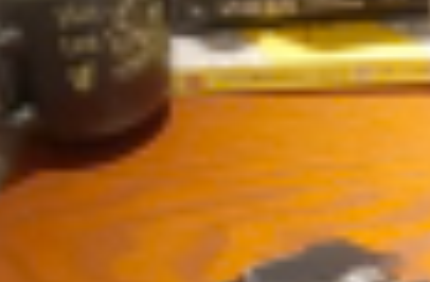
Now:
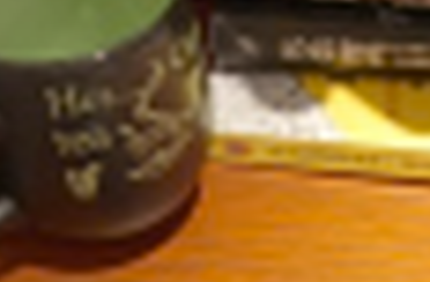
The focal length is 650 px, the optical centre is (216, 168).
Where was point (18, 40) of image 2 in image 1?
out of view
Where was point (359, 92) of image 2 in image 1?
[283, 34]
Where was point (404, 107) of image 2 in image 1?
[316, 37]
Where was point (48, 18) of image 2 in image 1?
out of view
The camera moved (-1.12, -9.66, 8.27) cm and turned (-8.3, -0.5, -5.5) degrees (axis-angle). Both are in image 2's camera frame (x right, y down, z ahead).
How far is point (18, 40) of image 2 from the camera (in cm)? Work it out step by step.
Match in image 1: out of view, so can't triangulate
Depth by eye ≈ 19.9 cm
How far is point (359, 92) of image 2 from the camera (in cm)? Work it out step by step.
Match in image 1: (283, 34)
Lens distortion: small
With the camera's turn undone = (283, 34) rotated by (8.3, 0.5, 5.5) degrees = (309, -60)
Shift in y = -60 − 92 = -152 px
Pixels from centre = -60 − 168 = -228 px
Depth = (focal length × move down − pixels from centre × move ahead) ÷ shift = (650 × (-9.66) − (-228) × 8.27) ÷ (-152) = (-6279 − (-1885.56)) ÷ (-152) = -4393.44 ÷ (-152) = 28.9 cm
